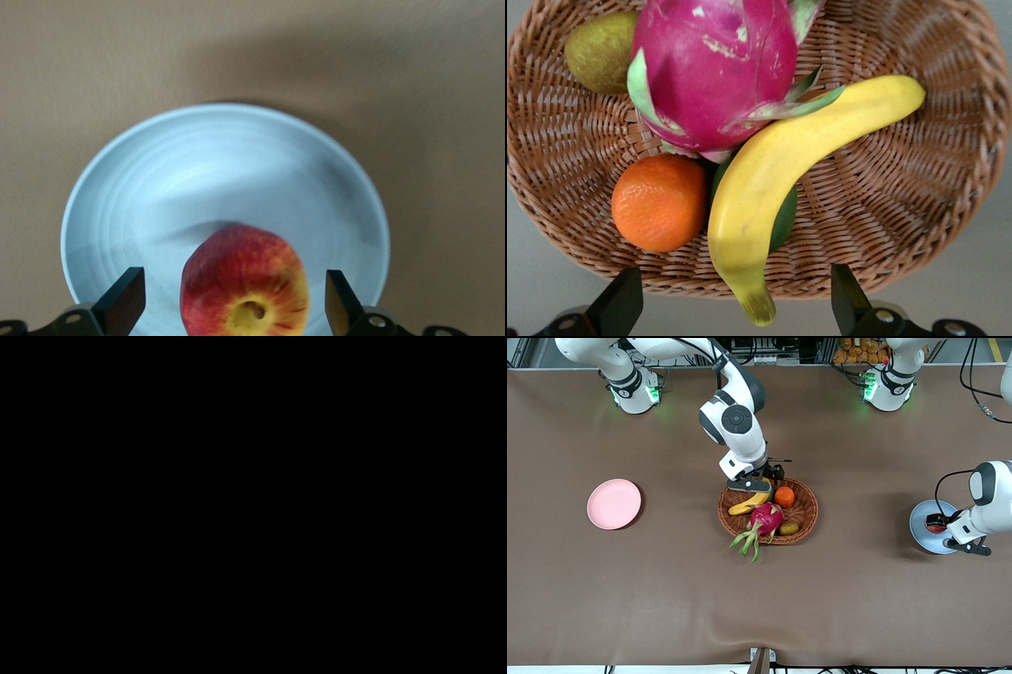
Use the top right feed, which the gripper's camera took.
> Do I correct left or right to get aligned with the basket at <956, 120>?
Right
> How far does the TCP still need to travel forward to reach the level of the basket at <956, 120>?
About 1.9 inches
